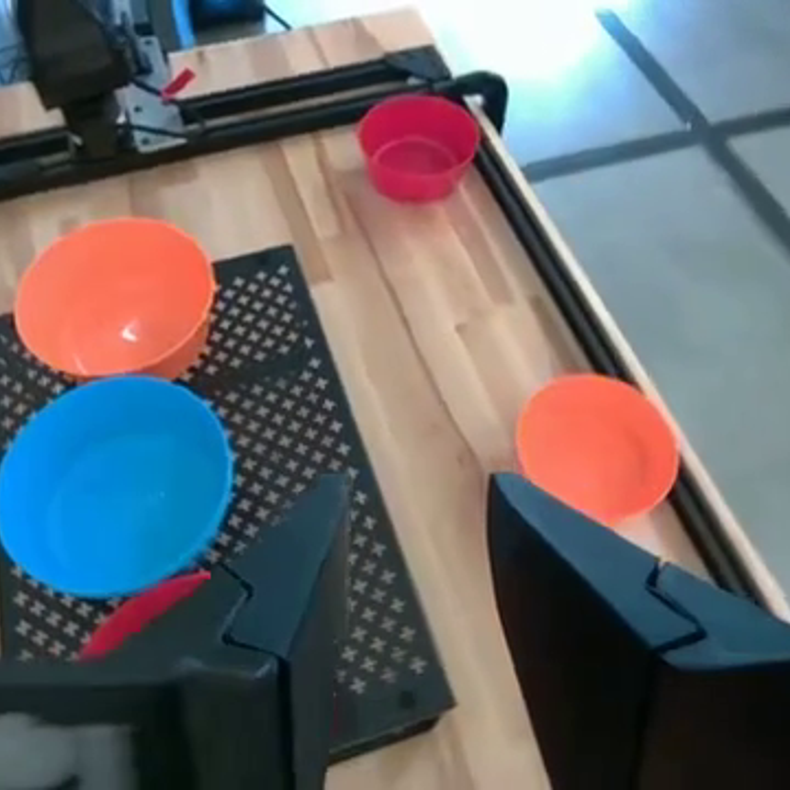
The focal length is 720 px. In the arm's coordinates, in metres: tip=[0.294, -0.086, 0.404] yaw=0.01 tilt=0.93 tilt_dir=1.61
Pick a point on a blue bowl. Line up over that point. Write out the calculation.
Blue bowl: pixel (113, 490)
Where the gripper would land: (413, 773)
Offset right in the picture ~ -0.164 m
Offset up in the picture ~ 0.128 m
Picture right, in the arm's axes = (cos(yaw), sin(yaw)) = (cos(0.01), sin(0.01)) = (1.000, 0.010)
Picture up, in the arm's axes = (-sin(yaw), cos(yaw)) = (-0.010, 1.000)
Move = offset right * picture right + offset up * picture up = -0.164 * (1.000, 0.010) + 0.128 * (-0.010, 1.000) = (-0.165, 0.126) m
New position = tip + move = (0.294, -0.086) + (-0.165, 0.126) = (0.129, 0.040) m
Length of the move = sqrt((-0.165)**2 + 0.126**2) = 0.208 m
Already lined up (within 0.02 m)? 0.208 >= 0.02, so no
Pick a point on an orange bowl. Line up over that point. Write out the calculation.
Orange bowl: pixel (113, 308)
Where the gripper would land: (413, 773)
Offset right in the picture ~ -0.192 m
Offset up in the picture ~ 0.264 m
Picture right, in the arm's axes = (cos(yaw), sin(yaw)) = (cos(0.01), sin(0.01)) = (1.000, 0.010)
Picture up, in the arm's axes = (-sin(yaw), cos(yaw)) = (-0.010, 1.000)
Move = offset right * picture right + offset up * picture up = -0.192 * (1.000, 0.010) + 0.264 * (-0.010, 1.000) = (-0.195, 0.262) m
New position = tip + move = (0.294, -0.086) + (-0.195, 0.262) = (0.099, 0.176) m
Length of the move = sqrt((-0.195)**2 + 0.262**2) = 0.327 m
Already lined up (within 0.02 m)? 0.327 >= 0.02, so no
